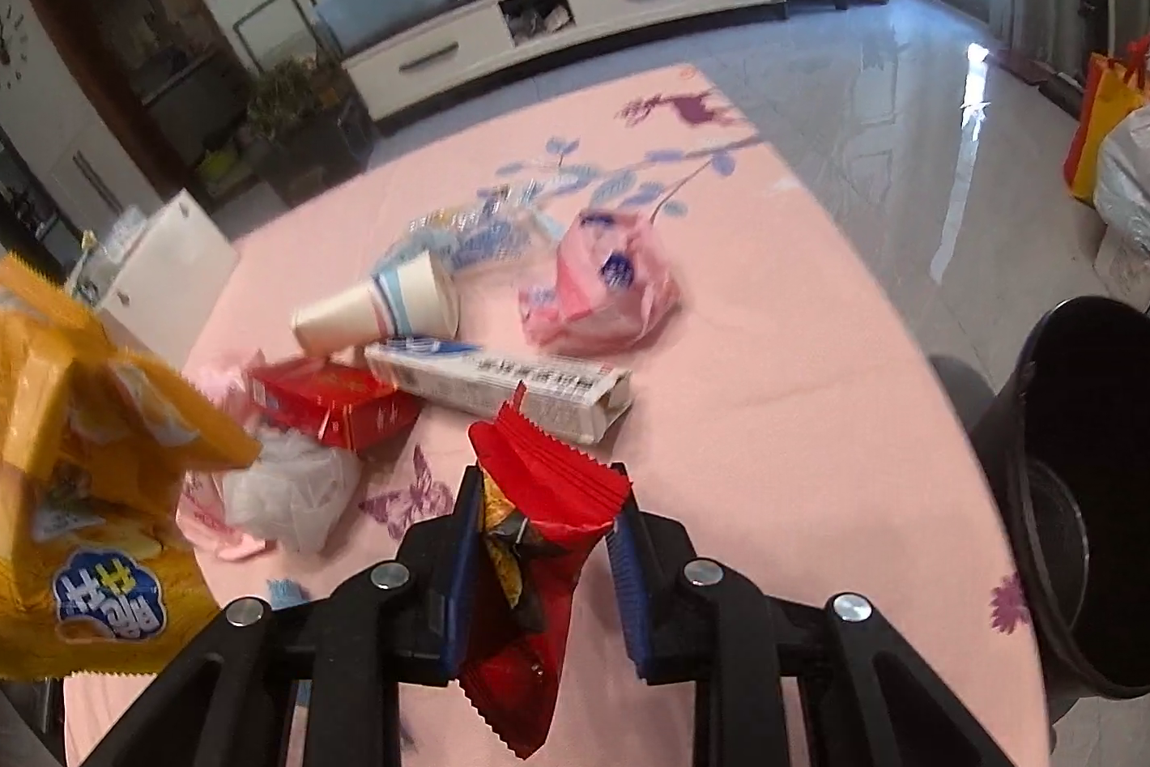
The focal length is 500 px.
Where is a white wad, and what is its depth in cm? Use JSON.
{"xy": [290, 489], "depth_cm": 22.0}
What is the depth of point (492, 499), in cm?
11.1
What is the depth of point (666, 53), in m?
1.482
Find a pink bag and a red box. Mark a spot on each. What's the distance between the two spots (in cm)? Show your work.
Pink bag: pixel (606, 291), depth ≈ 22.9 cm
Red box: pixel (338, 400), depth ≈ 23.9 cm
Offset in the image plane ≈ 14.4 cm
Depth offset = 23.9 − 22.9 = 1.0 cm
Total distance = √(offset in the image plane² + depth offset²) = √(14.4² + 1.0²) = 14.4 cm
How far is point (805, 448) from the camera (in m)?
0.198
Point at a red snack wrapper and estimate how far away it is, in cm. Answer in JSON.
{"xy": [533, 598], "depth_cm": 10.3}
